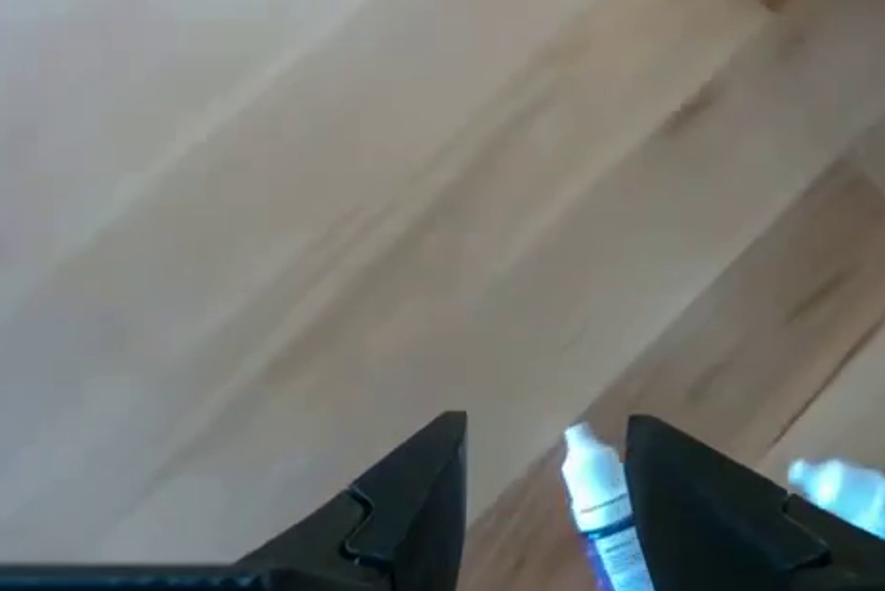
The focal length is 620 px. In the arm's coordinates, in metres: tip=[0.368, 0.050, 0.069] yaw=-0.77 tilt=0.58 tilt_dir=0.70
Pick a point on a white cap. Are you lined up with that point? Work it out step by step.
White cap: pixel (593, 469)
Spot straight below the gripper: (524, 459)
Offset right in the image: about 0.016 m
Offset up in the image: about -0.003 m
Image right, in the arm's axes = (cos(yaw), sin(yaw)) = (cos(-0.77), sin(-0.77)) = (0.718, -0.696)
Image up, in the arm's axes = (-sin(yaw), cos(yaw)) = (0.696, 0.718)
Move = offset right * image right + offset up * image up = 0.016 * (0.718, -0.696) + (-0.003) * (0.696, 0.718) = (0.009, -0.013) m
Goal = tip + move = (0.368, 0.050) + (0.009, -0.013) = (0.377, 0.037) m
Distance to move = sqrt(0.009^2 + (-0.013)^2) = 0.016 m
Lined up (within 0.02 m)? 0.016 < 0.02, so yes
